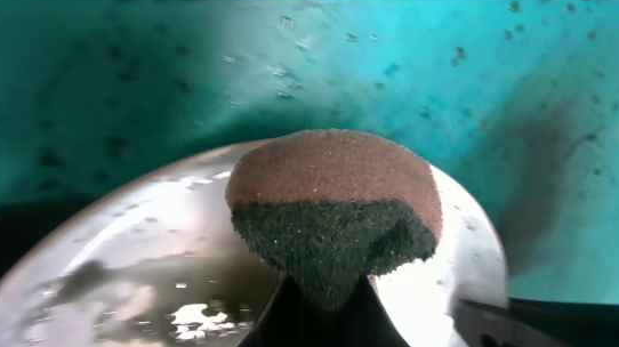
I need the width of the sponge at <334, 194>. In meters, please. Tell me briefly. The estimated width of the sponge at <334, 194> is 0.043 meters.
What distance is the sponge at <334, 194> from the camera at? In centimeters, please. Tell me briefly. The z-distance from the camera to the sponge at <334, 194> is 7.4 centimeters.
